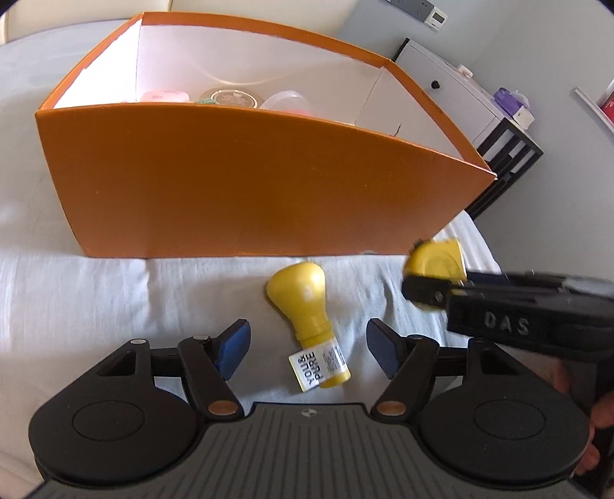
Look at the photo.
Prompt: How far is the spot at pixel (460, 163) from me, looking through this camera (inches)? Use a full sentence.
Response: The spot at pixel (460, 163) lies at roughly 6.4in from the camera.

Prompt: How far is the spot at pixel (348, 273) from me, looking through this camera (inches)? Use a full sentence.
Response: The spot at pixel (348, 273) lies at roughly 9.1in from the camera.

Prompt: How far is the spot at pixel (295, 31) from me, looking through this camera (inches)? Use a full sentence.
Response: The spot at pixel (295, 31) lies at roughly 9.2in from the camera.

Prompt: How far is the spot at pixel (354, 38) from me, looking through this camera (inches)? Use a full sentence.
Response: The spot at pixel (354, 38) lies at roughly 28.0in from the camera.

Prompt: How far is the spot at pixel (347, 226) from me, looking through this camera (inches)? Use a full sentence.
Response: The spot at pixel (347, 226) lies at roughly 7.8in from the camera.

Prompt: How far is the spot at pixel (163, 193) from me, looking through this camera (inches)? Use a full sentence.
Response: The spot at pixel (163, 193) lies at roughly 5.1in from the camera.

